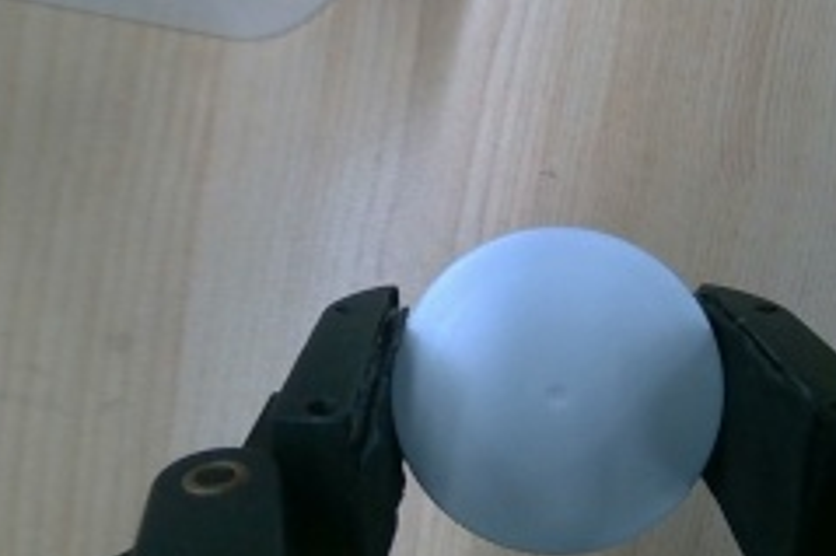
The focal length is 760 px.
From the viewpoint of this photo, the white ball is 0.084 m away.
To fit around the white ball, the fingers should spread 0.037 m.
